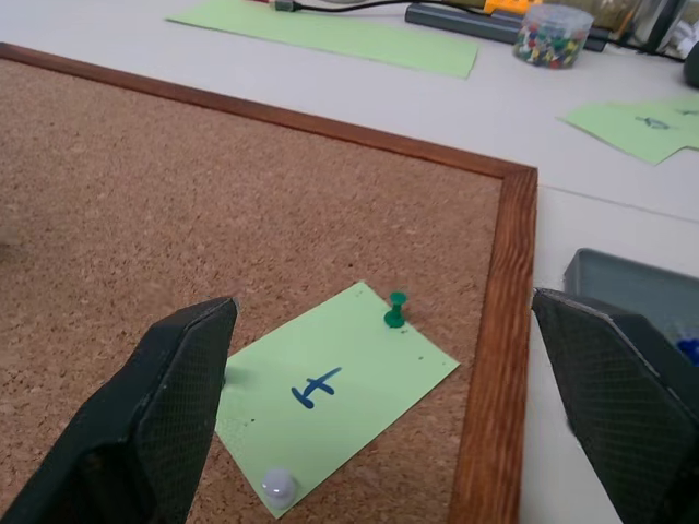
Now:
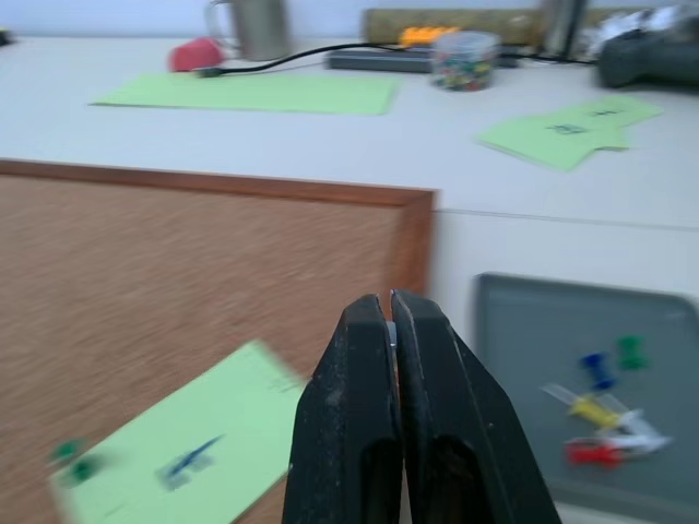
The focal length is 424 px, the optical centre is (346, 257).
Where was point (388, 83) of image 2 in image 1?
[470, 48]
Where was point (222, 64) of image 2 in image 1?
[298, 0]
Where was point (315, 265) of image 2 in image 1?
[420, 221]
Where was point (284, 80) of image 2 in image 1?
[362, 27]
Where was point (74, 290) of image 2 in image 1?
[181, 208]
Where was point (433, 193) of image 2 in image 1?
[532, 170]
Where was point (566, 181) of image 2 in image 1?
[654, 178]
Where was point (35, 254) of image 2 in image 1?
[135, 166]
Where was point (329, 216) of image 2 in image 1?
[429, 174]
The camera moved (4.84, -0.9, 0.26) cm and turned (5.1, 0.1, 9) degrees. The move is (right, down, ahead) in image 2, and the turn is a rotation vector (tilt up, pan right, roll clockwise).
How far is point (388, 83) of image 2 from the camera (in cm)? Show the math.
Match in image 1: (470, 48)
Lens distortion: small
With the camera's turn undone = (470, 48) rotated by (-5.1, -0.1, -9) degrees = (434, 77)
Parallax in x = 434 − 388 = 46 px
Pixels from centre = 434 − 346 = 88 px
Depth = (focal length × move right − pixels from centre × move ahead) ÷ parallax = (424 × 4.84 − 88 × 0.26) ÷ 46 = (2052.16 − 22.88) ÷ 46 = 2029.28 ÷ 46 = 44.1 cm
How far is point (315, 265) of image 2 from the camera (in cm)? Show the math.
Match in image 1: (420, 221)
Lens distortion: small
With the camera's turn undone = (420, 221) rotated by (-5.1, -0.1, -9) degrees = (415, 248)
Parallax in x = 415 − 315 = 100 px
Pixels from centre = 415 − 346 = 69 px
Depth = (focal length × move right − pixels from centre × move ahead) ÷ parallax = (424 × 4.84 − 69 × 0.26) ÷ 100 = (2052.16 − 17.94) ÷ 100 = 2034.22 ÷ 100 = 20.3 cm
